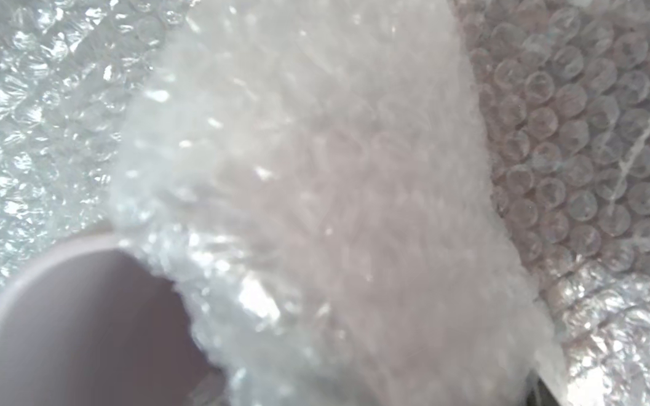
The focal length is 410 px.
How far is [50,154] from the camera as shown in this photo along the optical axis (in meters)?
0.206

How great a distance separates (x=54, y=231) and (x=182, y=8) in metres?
0.113

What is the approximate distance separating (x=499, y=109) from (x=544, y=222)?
3.8 cm

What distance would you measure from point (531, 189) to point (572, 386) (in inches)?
2.54

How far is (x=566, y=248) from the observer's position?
0.412ft

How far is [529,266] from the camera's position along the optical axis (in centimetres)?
13.2

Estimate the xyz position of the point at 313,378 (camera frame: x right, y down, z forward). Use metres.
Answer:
(-0.001, 0.023, 0.066)

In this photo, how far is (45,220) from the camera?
0.706ft

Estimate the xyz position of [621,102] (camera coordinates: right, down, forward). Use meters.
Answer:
(0.091, -0.028, 0.109)

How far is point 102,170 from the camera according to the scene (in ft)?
0.640

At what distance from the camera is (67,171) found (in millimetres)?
204

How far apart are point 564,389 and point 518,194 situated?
0.063 metres

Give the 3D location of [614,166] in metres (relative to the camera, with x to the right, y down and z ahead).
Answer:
(0.091, -0.010, 0.114)

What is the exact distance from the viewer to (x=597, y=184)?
117 mm

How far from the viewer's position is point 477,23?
0.401ft

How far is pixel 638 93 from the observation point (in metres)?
0.107

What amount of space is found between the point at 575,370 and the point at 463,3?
12.1 centimetres
